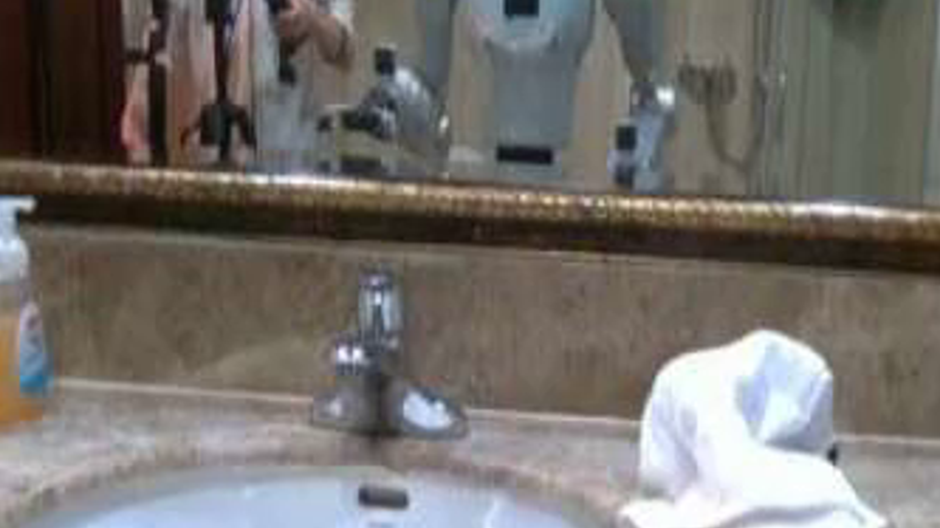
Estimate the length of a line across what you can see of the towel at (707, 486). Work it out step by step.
Real span ~ 17.2 cm
Edge pixels: (619, 519), (834, 439)
Span in the image = sqrt((834 - 619)**2 + (519 - 439)**2) = 229 px
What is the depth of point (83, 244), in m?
0.935
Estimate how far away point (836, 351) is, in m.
0.921
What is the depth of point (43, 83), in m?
2.170
